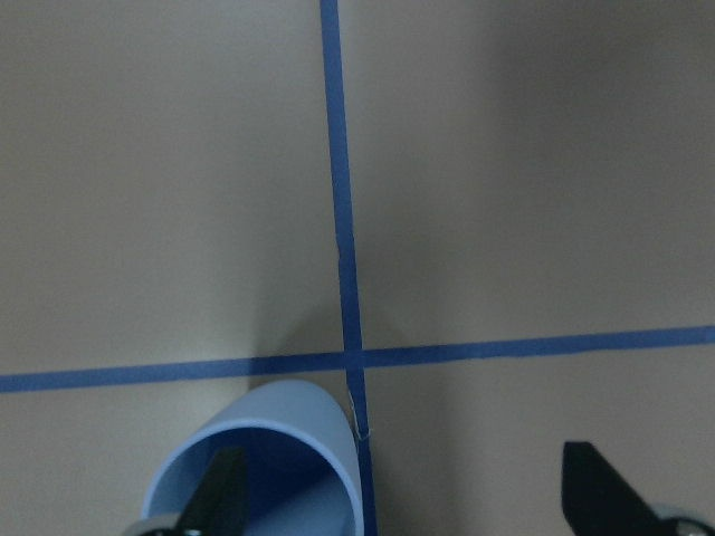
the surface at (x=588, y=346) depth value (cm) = 28.5
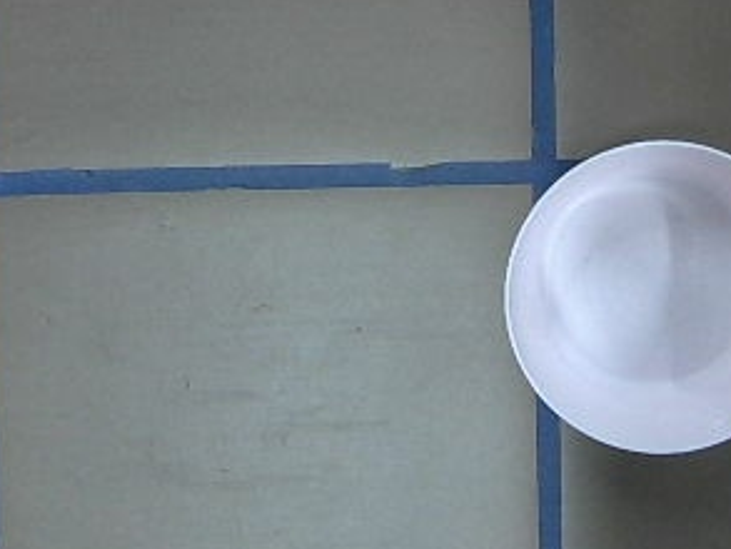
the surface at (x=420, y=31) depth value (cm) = 47.2
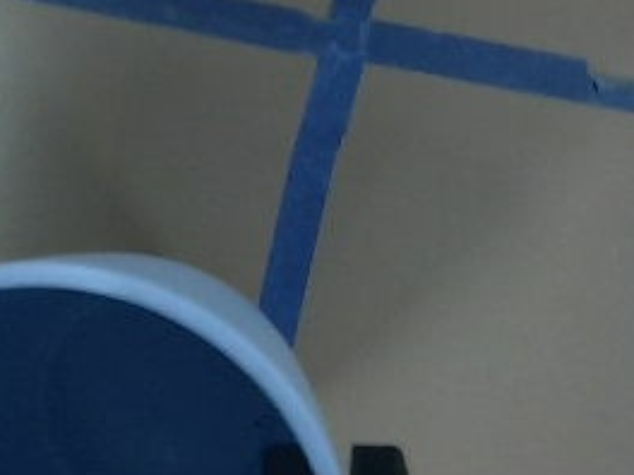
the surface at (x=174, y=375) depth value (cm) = 24.6
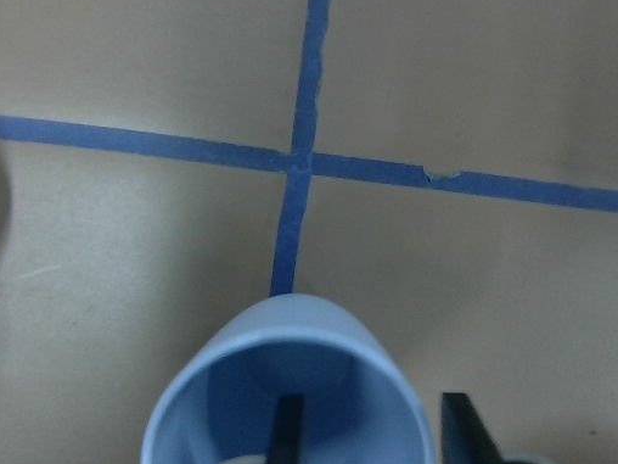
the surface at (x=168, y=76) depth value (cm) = 24.1
